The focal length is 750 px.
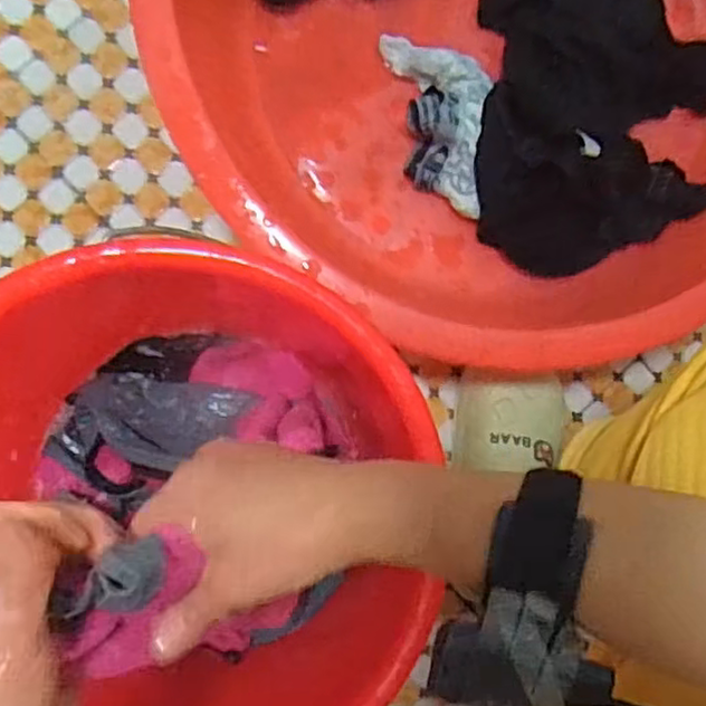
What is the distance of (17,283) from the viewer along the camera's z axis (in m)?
0.416

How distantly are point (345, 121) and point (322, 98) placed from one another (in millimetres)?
31

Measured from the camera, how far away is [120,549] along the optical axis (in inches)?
11.73

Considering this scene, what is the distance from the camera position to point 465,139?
70.2 cm

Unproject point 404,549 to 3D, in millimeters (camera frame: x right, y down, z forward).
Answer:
(21, 79, 297)

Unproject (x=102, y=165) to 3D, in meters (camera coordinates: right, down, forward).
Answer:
(-0.230, -0.171, 0.714)

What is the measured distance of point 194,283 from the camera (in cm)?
63.6

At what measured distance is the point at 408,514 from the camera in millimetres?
299

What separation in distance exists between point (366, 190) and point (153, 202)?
0.199 metres

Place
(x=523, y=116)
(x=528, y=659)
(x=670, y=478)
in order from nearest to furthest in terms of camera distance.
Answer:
(x=528, y=659), (x=670, y=478), (x=523, y=116)

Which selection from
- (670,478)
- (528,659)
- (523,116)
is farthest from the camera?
(523,116)

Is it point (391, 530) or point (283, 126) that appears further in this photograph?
point (283, 126)

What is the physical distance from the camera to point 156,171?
2.349 ft

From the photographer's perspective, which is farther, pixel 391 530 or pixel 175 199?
pixel 175 199

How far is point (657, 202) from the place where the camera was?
726mm

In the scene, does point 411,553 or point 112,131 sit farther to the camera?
point 112,131

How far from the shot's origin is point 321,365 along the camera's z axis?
24.23 inches

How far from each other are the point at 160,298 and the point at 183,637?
0.354m

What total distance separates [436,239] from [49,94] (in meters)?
0.378

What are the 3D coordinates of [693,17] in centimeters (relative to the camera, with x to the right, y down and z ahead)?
(34.0, -33.4, 75.4)

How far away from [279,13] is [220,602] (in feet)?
1.935

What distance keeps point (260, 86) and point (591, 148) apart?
0.308m

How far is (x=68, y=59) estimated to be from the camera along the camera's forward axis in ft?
2.373
